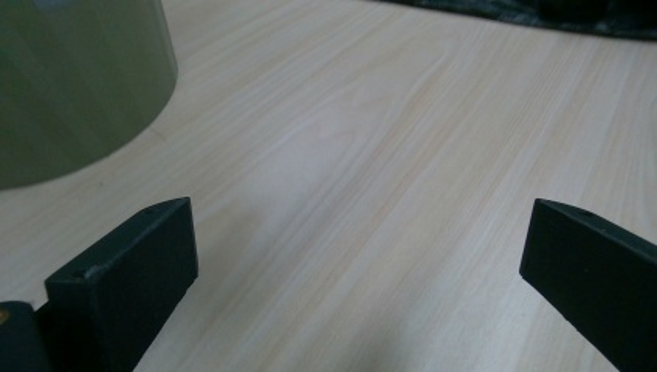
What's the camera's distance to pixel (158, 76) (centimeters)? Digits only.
20.0
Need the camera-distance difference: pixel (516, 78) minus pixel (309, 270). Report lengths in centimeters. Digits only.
8.9
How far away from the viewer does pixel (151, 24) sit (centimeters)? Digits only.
18.3
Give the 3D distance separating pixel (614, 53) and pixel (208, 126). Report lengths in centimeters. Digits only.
32.3
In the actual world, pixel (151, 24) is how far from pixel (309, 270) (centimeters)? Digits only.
15.8
